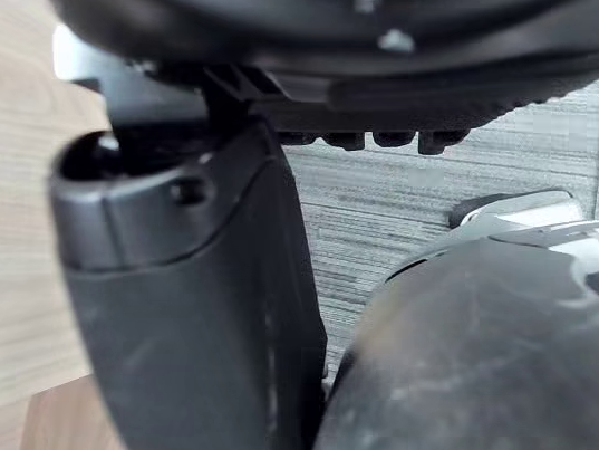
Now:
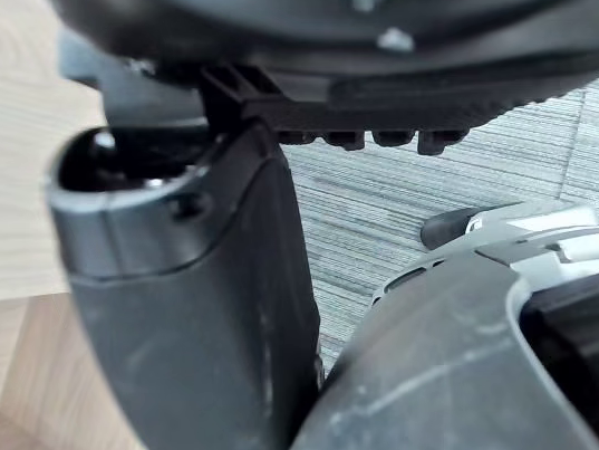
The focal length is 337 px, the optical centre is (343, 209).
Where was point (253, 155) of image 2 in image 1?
on the gripper
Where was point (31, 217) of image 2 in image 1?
hidden
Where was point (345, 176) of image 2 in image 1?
[371, 192]
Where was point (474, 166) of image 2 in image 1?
[506, 168]
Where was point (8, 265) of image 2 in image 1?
[47, 344]
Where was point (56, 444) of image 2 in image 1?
out of view
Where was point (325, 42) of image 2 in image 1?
on the gripper
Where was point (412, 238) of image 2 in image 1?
hidden
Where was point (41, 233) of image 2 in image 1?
hidden
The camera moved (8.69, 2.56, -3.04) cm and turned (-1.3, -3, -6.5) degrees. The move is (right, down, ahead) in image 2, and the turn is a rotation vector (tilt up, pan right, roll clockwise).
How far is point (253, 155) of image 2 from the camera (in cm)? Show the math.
Match in image 1: it moves with the camera, so can't triangulate
Depth by eye ≈ 5.3 cm
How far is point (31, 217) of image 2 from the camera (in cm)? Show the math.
Match in image 1: hidden, so can't triangulate
Depth by eye ≈ 35.3 cm
